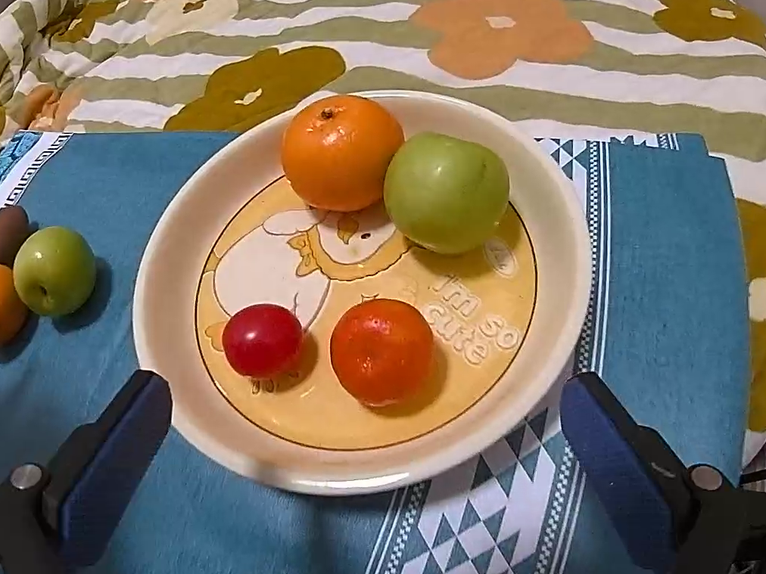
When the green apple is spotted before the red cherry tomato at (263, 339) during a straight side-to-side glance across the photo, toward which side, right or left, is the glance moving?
Left
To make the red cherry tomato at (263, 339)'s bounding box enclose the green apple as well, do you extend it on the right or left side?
Right
